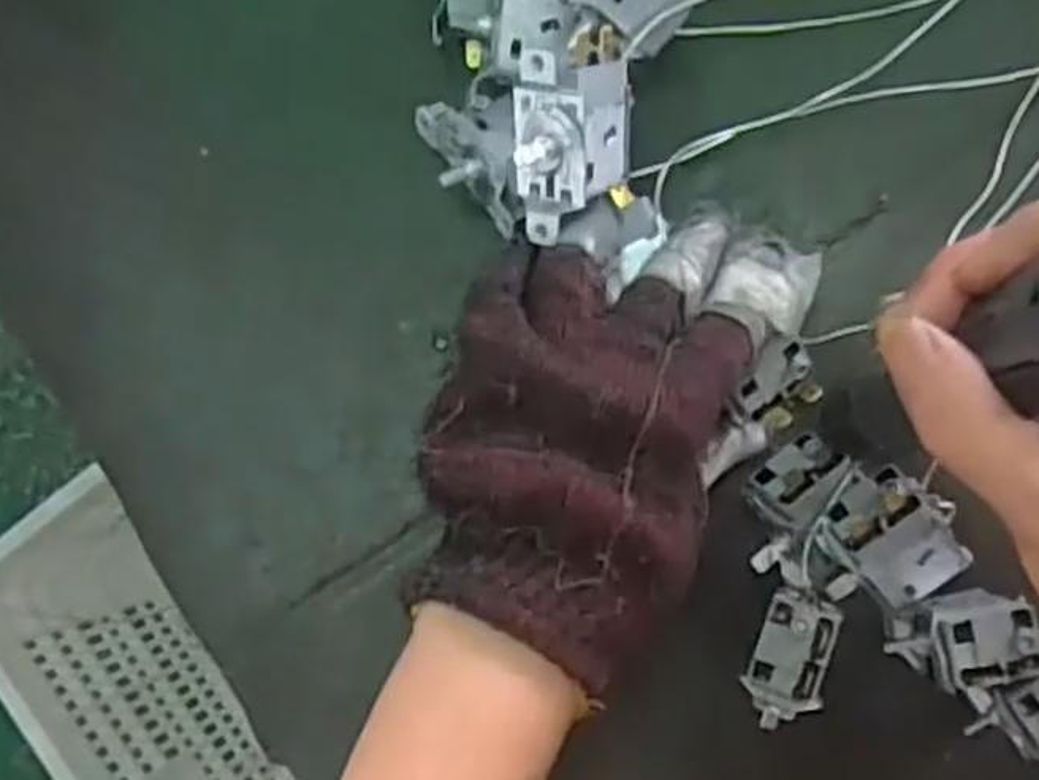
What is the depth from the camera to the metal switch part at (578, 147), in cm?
37.3
